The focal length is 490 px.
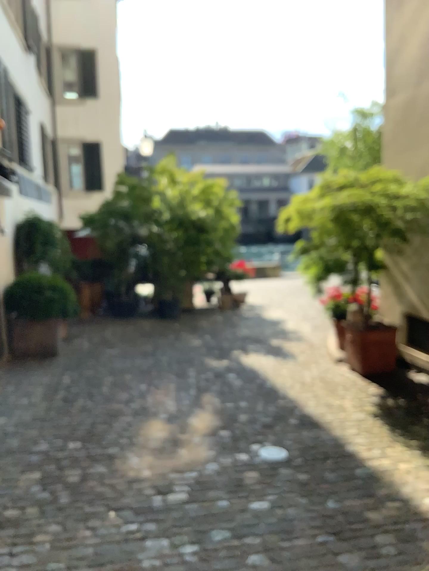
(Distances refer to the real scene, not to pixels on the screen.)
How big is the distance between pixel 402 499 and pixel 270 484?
0.76m

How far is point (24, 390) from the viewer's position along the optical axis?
16.2 feet

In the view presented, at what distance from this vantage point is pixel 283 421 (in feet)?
13.3

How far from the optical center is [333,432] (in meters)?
3.76

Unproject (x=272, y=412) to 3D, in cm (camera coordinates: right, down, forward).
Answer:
(51, 114, 428)

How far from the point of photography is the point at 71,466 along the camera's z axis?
3.23 m

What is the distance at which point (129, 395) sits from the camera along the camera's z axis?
483 centimetres

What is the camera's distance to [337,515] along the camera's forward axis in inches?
103

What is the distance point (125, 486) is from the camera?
294 cm

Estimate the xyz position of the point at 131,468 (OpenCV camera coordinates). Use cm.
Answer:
(-55, 122, 319)

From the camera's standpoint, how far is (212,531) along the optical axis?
2.46m

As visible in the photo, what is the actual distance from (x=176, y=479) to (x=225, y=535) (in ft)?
2.21

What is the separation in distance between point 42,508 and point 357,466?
1.96 meters

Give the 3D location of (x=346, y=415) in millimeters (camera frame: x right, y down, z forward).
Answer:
(1115, 1118, 4129)

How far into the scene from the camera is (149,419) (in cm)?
413
